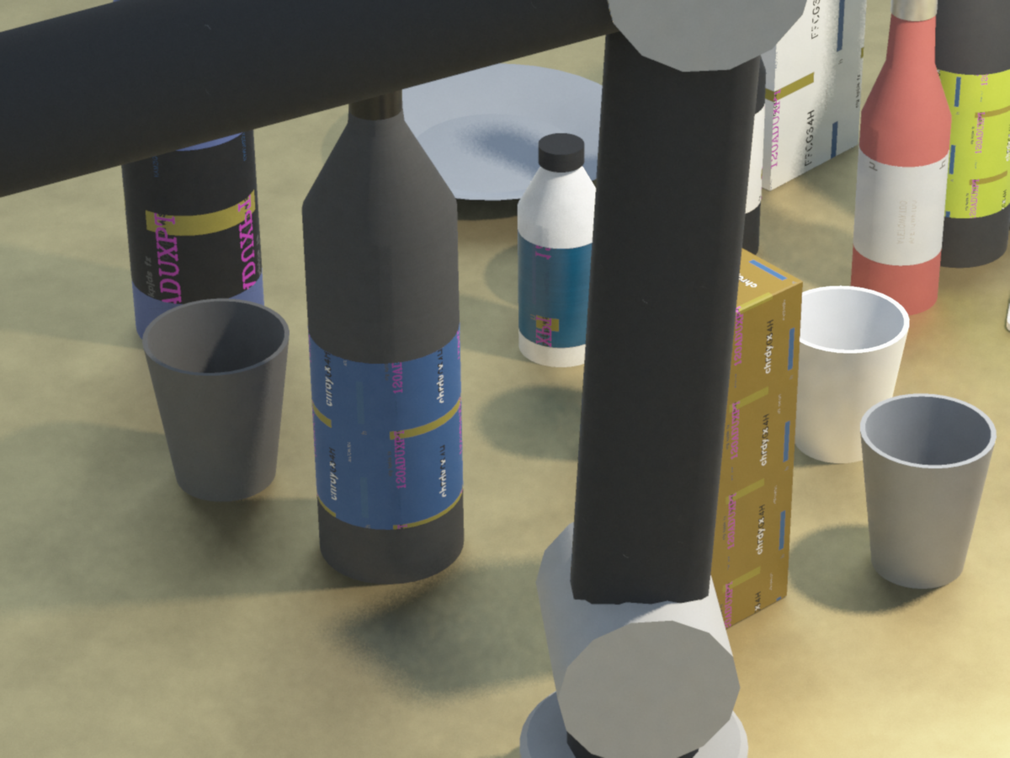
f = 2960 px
Operator: Does the cup located at (220, 408) stretch wider than 0.13 m? Write 1 for yes and 0 for no.
Robot: 0
Operator: What is the true 3D distance from the cup located at (220, 408) to the bottle located at (385, 352)?
Robot: Just about 0.16 m.
Operator: How long does the cup located at (220, 408) measure from end to end?
Robot: 0.13 m end to end.
